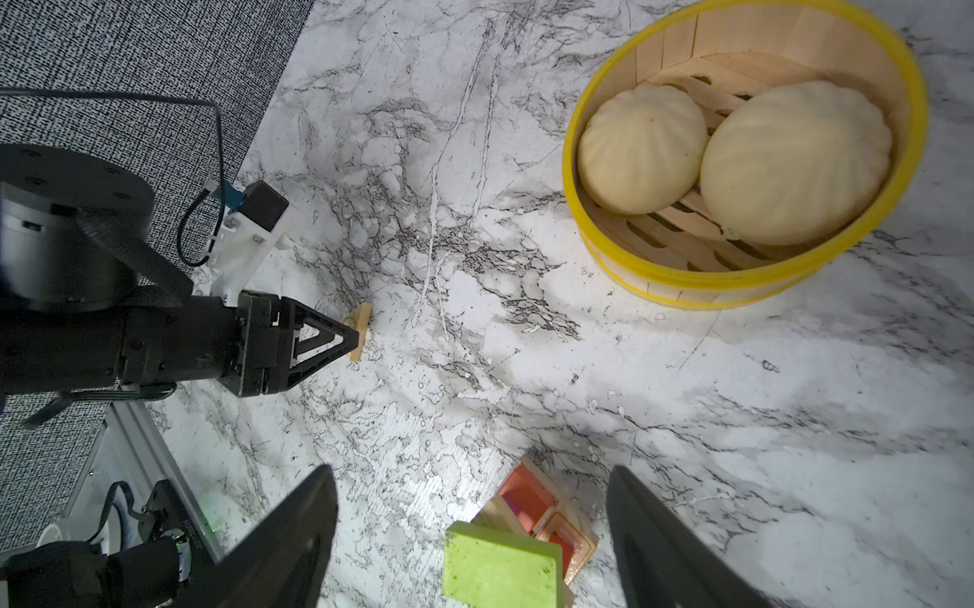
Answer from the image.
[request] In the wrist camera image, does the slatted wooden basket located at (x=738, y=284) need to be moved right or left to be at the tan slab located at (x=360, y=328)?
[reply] Left
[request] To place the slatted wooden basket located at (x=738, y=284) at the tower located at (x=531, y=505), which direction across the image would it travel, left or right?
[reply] Left
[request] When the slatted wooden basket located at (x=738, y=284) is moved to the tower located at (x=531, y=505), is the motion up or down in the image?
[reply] Down
